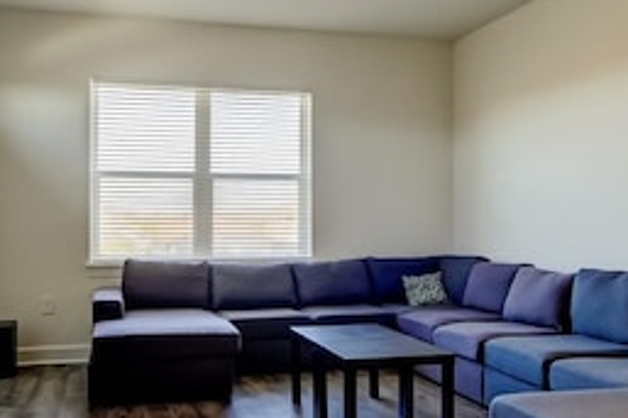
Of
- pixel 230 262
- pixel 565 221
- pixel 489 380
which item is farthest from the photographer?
pixel 230 262

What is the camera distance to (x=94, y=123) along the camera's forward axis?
5939 mm

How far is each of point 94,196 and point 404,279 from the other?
100 inches

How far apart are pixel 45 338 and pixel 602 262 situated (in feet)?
13.2

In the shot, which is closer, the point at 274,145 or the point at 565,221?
the point at 565,221

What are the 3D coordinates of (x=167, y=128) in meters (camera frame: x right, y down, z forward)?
(-1.17, -0.65, 6.11)

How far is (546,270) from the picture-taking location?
5.31 m

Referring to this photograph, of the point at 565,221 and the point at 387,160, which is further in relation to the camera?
the point at 387,160

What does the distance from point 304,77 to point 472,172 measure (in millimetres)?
1636

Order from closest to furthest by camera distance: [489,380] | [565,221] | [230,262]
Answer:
[489,380] < [565,221] < [230,262]

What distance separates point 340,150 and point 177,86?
147cm

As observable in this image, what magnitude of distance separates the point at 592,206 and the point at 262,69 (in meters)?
2.84

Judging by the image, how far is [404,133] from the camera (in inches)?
263

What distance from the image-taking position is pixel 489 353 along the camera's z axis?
4344 millimetres

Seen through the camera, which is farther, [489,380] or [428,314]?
[428,314]

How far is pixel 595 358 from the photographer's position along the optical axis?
150 inches

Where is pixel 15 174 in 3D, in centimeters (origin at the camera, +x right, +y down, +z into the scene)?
(-224, -26, 577)

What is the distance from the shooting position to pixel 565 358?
3.84 metres

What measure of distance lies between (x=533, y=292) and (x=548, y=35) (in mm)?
1829

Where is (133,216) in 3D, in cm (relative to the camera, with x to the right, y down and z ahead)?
(-142, 6, 604)

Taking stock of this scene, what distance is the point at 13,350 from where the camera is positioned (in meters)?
5.34

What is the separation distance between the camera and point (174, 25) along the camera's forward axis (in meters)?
6.07

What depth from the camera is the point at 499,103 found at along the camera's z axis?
238 inches
